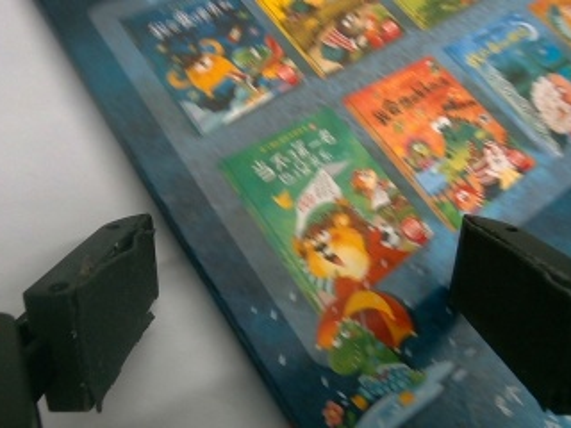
Is the blue book located at (425, 179) less than 5.6 centimetres away from where the picture was taken?
No.
What's the camera's distance to the spot at pixel (422, 259)? A rough figure will do. Reply in plain English.
About 10 centimetres from the camera.
Can you estimate how far the blue book located at (425, 179) is from the spot at pixel (182, 186)? A rough figure will do. Reply in plain English.
7 centimetres or so.
How far does the spot at pixel (125, 52) lie from the point of view of this shot? A rough figure will do. Reply in plain English.
13 centimetres.
Which of the spot at pixel (209, 288) and the spot at pixel (521, 57) is at the front, depth-wise? Reply in plain English.
Should be the spot at pixel (209, 288).
Does the spot at pixel (182, 186) fall at a range of less than 20 centimetres from the camera?
Yes.
Tell me the distance from the camera to the spot at pixel (109, 236). A rough figure will do. Reply in plain English.
Close to 8 centimetres.
What's the range from the camera to the spot at pixel (555, 106)? A rough figure will do. Reply in plain English.
Roughly 14 centimetres from the viewpoint.
